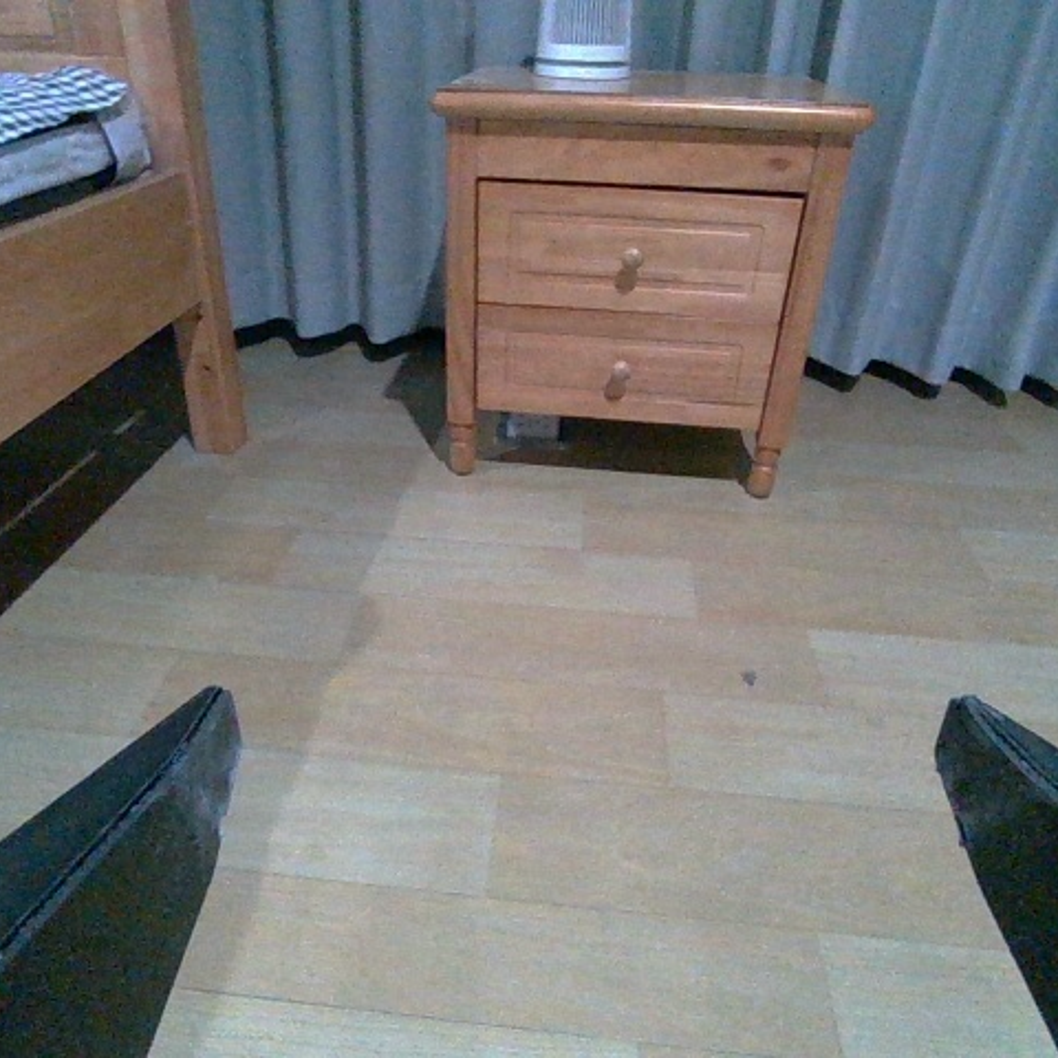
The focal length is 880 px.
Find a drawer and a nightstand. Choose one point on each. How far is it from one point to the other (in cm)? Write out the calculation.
Drawer: at (706, 254), depth ~ 100.0 cm
Nightstand: at (642, 221), depth ~ 99.2 cm
Gap across the image ~ 8.2 cm
Depth gap = 100.0 - 99.2 = 0.8 cm
Straight-line distance = sqrt(gap across the image**2 + depth gap**2) = sqrt(8.2**2 + 0.8**2) = 8.2 cm
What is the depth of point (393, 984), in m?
0.60
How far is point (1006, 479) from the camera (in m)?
1.27
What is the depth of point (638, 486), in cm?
122.9
